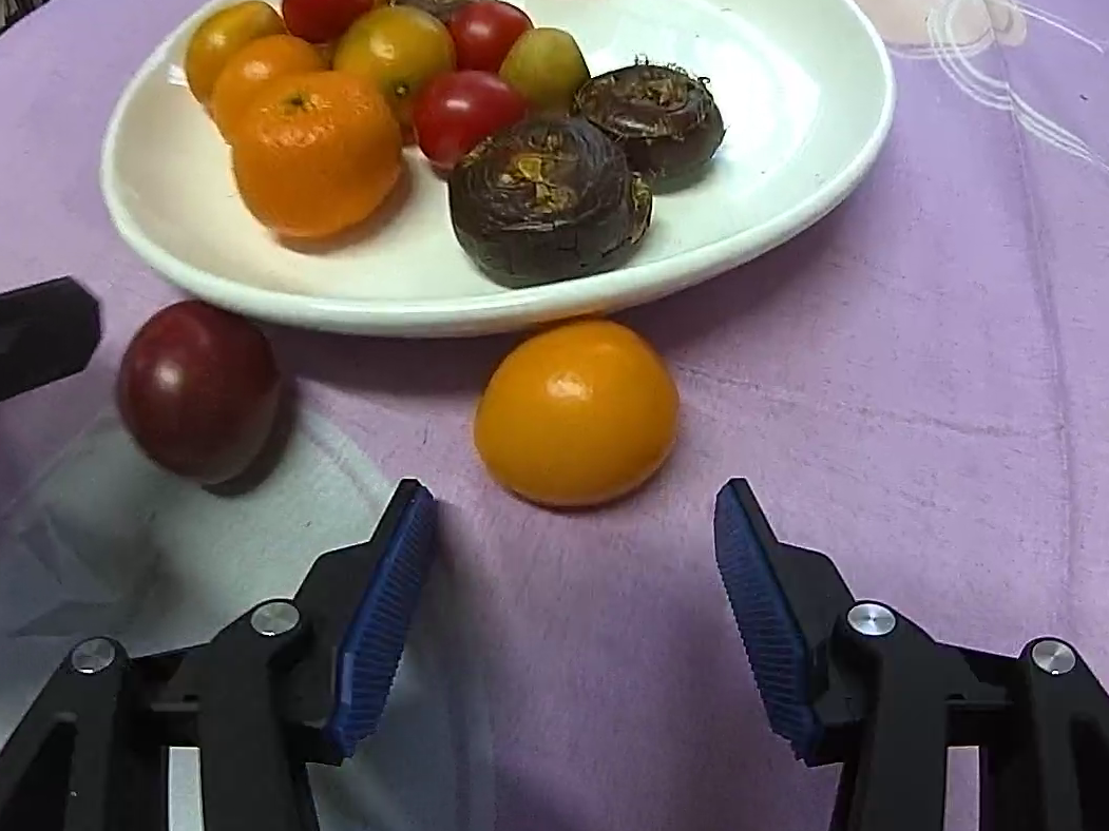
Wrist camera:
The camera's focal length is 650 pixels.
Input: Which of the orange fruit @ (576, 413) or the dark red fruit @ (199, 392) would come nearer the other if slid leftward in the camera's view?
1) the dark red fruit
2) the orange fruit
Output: 2
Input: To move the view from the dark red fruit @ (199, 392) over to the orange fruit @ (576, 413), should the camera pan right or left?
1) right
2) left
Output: 1
